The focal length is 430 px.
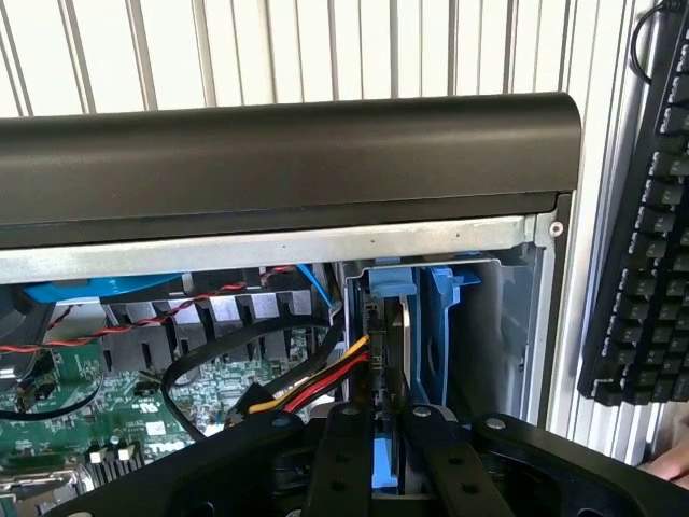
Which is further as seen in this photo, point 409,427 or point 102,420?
point 102,420

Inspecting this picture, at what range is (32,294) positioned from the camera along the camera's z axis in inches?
6.26

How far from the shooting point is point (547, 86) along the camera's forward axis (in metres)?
0.296

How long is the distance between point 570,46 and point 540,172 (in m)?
0.218

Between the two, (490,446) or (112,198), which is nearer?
(490,446)

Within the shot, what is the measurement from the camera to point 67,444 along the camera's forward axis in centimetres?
32.6

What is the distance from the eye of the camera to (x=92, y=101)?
277 mm

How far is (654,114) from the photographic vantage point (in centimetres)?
28.9

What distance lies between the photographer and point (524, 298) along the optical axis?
166mm

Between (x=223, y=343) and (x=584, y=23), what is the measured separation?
31.2cm

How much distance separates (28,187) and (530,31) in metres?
0.303

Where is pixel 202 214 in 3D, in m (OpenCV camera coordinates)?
(-0.044, -0.015, 0.131)

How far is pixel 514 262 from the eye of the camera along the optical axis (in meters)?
0.158

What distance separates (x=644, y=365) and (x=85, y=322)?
0.428 metres

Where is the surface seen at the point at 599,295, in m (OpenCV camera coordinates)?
(0.205, 0.026, 0.337)

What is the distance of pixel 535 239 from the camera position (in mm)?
142

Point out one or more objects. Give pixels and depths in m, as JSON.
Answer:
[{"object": "disk", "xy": [389, 323], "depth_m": 0.167}, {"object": "keyboard", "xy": [646, 214], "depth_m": 0.296}]

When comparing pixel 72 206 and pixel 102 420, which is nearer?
pixel 72 206
